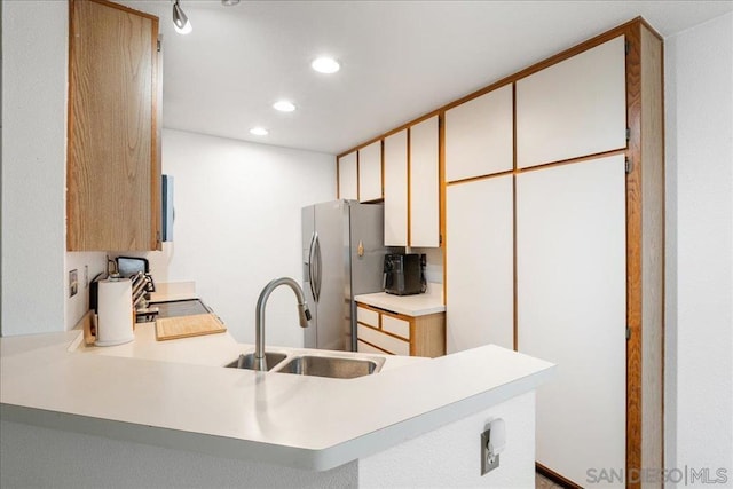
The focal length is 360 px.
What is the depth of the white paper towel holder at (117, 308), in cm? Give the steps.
Edge pixels: (115, 278), (113, 346)
True span ≈ 28.9 cm
Span in the image = √((115 - 113)² + (346 - 278)²) = 68 px
Depth = focal length · true span / span in the image = 360 · 28.9 / 68 = 153.0 cm
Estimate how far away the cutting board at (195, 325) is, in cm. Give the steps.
Edge pixels: (155, 331), (223, 323)
True span ≈ 35.1 cm
Span in the image = √((223 - 155)² + (331 - 323)²) = 68 px
Depth = focal length · true span / span in the image = 360 · 35.1 / 68 = 185.8 cm
